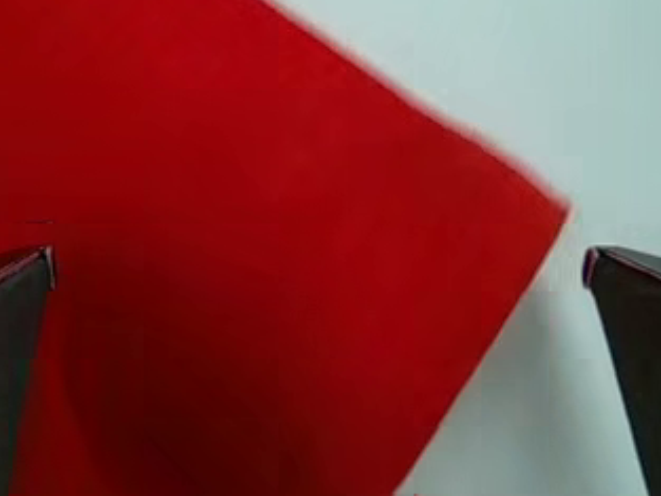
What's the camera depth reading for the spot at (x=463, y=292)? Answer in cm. 10.7 centimeters
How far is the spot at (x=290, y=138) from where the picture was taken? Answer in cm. 10.9 centimeters
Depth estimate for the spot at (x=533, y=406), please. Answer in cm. 10.7 centimeters
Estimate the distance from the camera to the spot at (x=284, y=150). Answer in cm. 10.9 centimeters
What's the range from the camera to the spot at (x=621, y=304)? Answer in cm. 9.5 centimeters
